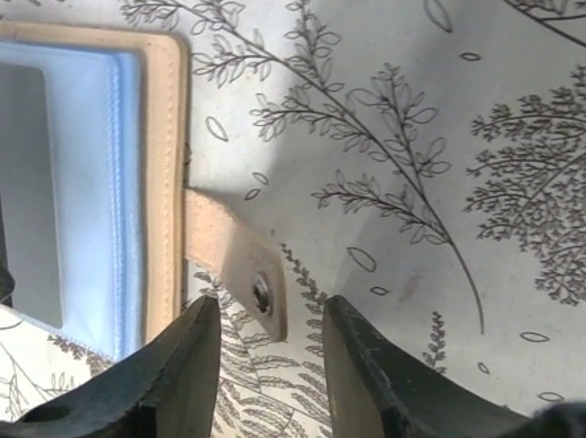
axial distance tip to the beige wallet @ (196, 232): 2.4 centimeters
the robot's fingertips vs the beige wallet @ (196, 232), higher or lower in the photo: Lower
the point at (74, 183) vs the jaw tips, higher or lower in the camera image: Higher
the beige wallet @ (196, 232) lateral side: Left
